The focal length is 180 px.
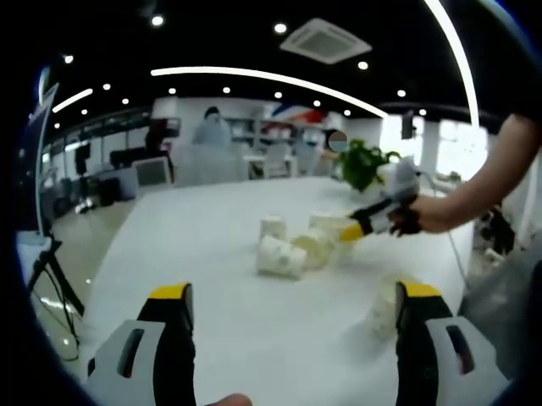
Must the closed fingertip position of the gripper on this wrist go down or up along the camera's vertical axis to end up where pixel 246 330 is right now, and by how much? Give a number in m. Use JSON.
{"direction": "down", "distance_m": 0.124}

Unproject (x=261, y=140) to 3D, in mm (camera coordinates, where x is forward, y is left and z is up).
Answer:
(5042, 851, 1987)

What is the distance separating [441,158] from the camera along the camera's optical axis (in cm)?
357.9

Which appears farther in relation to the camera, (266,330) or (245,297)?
(245,297)

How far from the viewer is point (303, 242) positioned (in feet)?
1.14

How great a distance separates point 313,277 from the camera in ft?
1.10

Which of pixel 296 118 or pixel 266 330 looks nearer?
pixel 266 330

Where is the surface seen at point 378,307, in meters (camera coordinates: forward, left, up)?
(0.177, -0.109, -0.121)

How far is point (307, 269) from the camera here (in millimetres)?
357

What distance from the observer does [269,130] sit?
5079 mm

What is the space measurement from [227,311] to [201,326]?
50 mm

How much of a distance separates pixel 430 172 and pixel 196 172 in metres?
5.51

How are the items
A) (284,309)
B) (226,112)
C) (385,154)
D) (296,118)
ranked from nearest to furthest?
(284,309) → (385,154) → (226,112) → (296,118)

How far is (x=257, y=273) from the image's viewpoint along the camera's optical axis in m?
0.34

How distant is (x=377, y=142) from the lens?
5304mm

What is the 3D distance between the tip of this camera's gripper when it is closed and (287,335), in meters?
0.15

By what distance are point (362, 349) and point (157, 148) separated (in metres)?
2.88

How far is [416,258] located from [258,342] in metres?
0.43

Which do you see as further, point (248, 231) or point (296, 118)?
point (296, 118)

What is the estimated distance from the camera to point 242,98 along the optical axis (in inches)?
171.81

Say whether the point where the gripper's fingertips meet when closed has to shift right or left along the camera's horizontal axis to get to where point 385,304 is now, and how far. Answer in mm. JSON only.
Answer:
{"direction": "right", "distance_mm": 113}

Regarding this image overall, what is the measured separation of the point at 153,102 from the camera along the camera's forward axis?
10.181 feet

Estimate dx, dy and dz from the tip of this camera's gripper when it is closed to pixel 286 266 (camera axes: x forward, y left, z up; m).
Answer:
(0.189, 0.004, -0.055)

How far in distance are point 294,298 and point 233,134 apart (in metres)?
5.06

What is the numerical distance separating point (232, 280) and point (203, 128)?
227.2 cm

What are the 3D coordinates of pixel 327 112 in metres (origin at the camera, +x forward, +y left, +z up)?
(5.805, -1.349, 3.481)

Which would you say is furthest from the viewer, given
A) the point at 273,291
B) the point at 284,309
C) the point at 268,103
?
the point at 268,103
